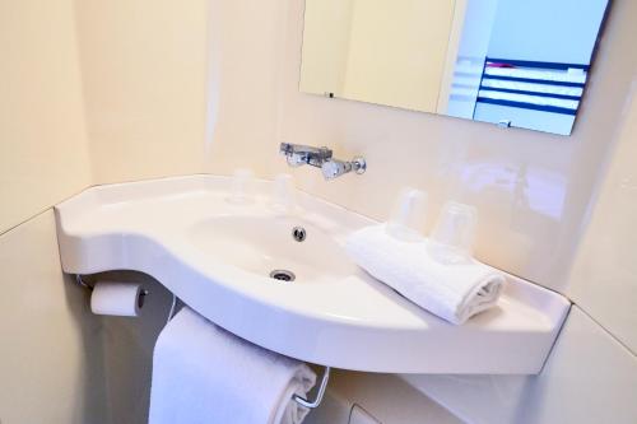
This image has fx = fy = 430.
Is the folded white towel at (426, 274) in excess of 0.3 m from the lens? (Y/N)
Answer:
Y
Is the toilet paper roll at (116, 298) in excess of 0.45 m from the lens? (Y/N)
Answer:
Y
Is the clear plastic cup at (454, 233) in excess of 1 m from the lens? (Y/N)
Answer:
N
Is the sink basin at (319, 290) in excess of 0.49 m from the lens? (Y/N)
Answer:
Y
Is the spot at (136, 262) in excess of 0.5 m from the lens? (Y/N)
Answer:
Y
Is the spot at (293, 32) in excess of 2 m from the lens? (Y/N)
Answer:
N
